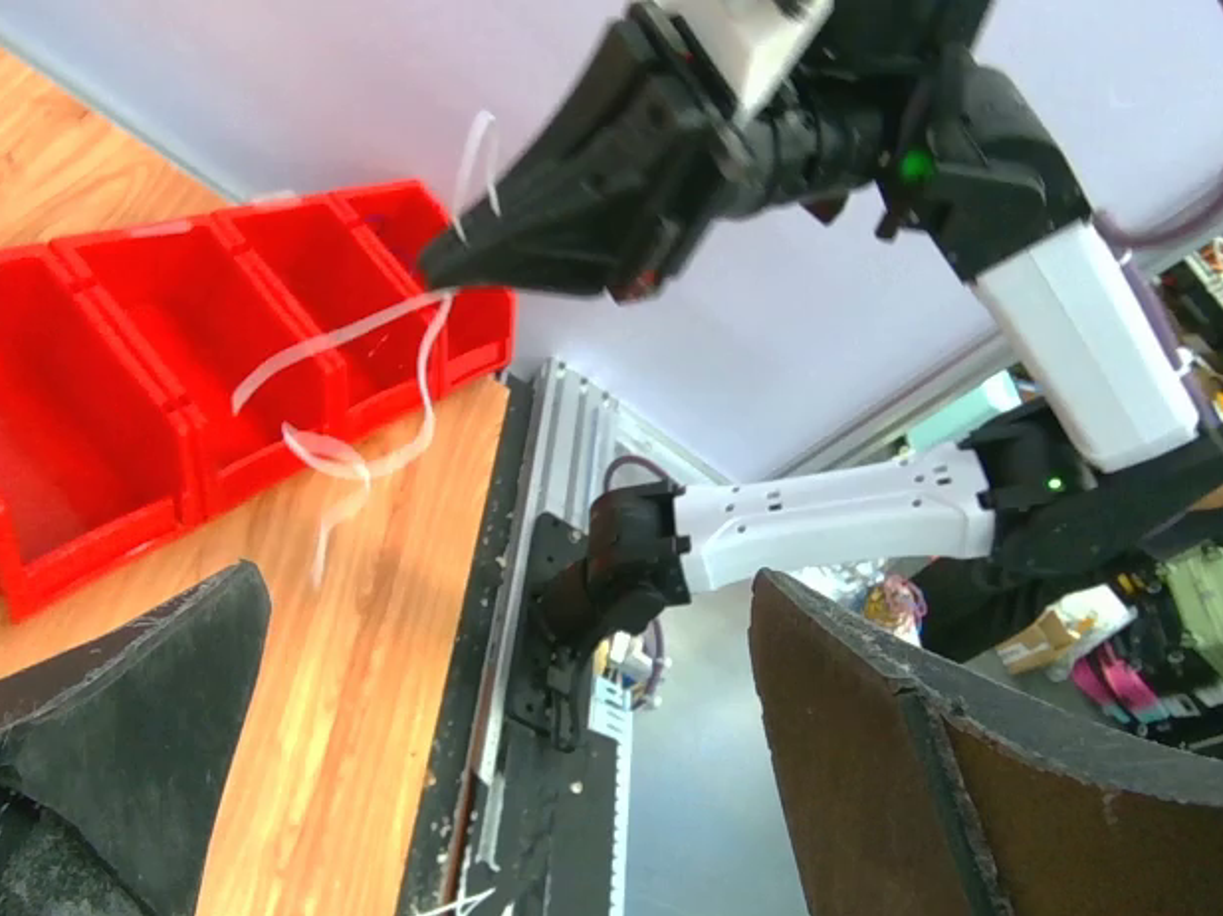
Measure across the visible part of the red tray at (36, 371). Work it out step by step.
Actual size ~ 19.1 cm
Edges: (125, 230), (178, 533)
Apparent size = sqrt((178 - 125)**2 + (533 - 230)**2) = 308 px
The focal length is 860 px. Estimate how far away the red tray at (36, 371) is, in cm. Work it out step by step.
Distance from the camera = focal length * actual size / apparent size = 860 * 19.1 / 308 = 53.3 cm
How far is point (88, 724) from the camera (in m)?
0.09
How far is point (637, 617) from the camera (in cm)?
60.9
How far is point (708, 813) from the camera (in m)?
0.68
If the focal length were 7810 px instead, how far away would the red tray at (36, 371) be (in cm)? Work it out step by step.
Distance from the camera = focal length * actual size / apparent size = 7810 * 19.1 / 308 = 484.3 cm
